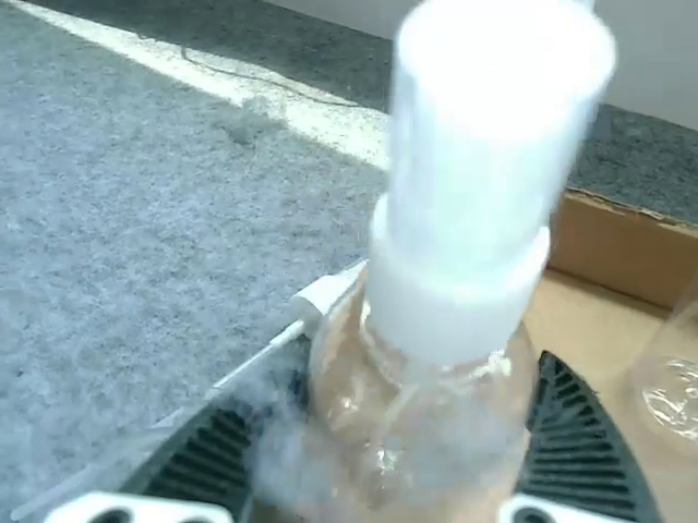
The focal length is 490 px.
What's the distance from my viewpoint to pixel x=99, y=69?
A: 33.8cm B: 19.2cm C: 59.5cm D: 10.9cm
A
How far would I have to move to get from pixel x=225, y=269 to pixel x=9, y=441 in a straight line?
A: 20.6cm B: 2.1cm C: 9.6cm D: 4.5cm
C
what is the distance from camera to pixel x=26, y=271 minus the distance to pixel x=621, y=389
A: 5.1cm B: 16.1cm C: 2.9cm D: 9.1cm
C
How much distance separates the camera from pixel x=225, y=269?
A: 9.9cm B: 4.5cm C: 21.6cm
C
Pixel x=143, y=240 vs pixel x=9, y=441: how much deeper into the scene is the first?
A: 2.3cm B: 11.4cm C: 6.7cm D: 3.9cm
C
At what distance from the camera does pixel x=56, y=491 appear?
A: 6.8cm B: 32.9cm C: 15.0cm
C
